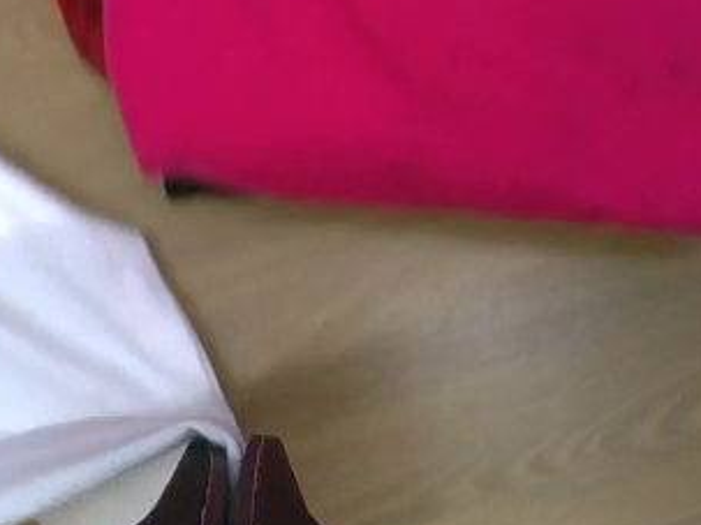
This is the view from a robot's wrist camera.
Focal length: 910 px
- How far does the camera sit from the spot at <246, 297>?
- approx. 371 mm
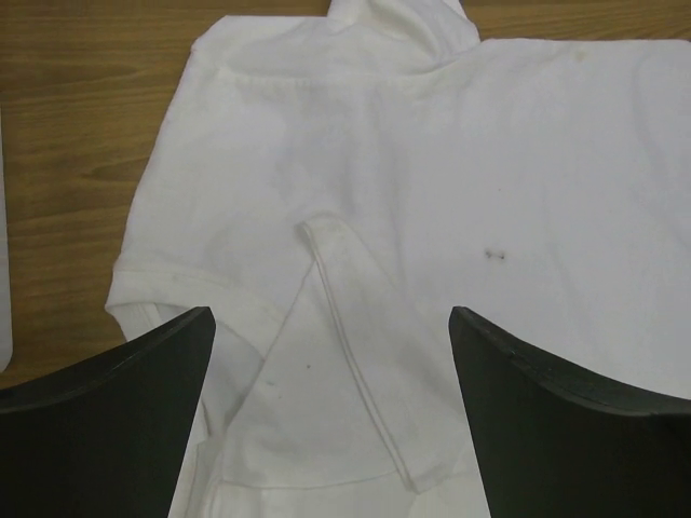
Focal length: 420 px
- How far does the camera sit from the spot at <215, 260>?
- approx. 278 mm
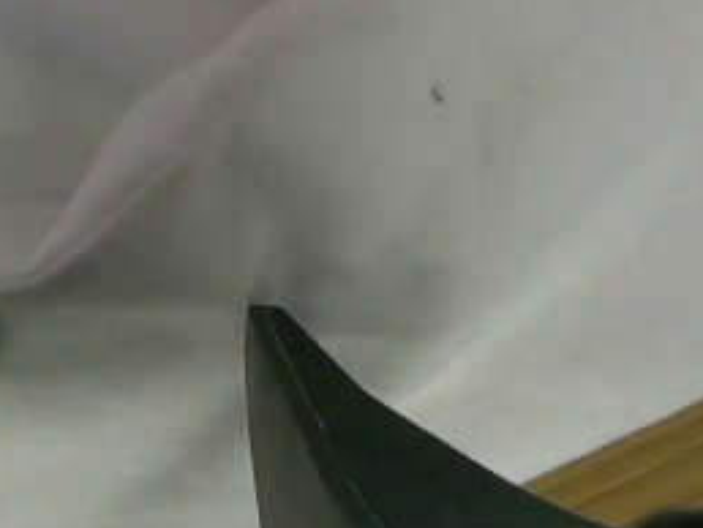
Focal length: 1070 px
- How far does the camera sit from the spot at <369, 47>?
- approx. 134 mm
